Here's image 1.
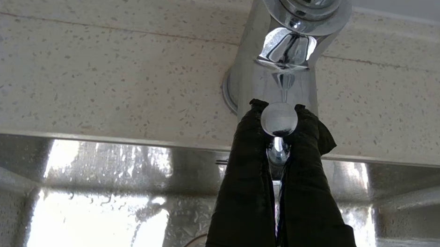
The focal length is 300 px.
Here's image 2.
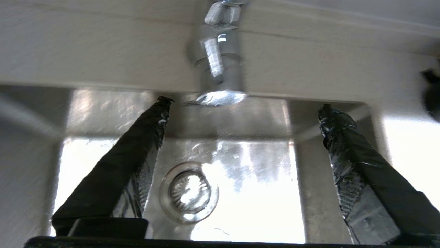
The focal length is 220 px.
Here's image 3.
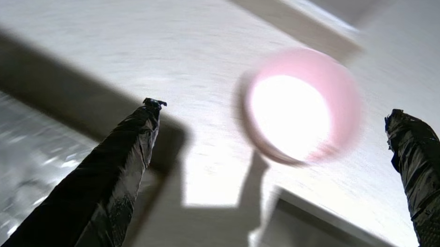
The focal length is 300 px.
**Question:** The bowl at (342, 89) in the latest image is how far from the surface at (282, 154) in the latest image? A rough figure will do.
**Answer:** 12 centimeters

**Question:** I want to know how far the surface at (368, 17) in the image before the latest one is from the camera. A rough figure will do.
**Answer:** 29 centimeters

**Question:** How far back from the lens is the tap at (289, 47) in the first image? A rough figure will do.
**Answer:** 16 centimeters

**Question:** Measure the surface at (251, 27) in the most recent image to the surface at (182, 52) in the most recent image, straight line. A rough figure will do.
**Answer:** 9 centimeters

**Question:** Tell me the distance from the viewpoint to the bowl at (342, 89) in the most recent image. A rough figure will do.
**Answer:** 37 centimeters

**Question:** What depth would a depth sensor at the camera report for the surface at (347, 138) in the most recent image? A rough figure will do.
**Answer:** 35 centimeters

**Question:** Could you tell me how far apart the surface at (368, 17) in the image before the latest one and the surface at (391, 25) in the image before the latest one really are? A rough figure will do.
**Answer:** 4 centimeters

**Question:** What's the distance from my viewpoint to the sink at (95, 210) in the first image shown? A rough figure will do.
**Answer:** 39 centimeters

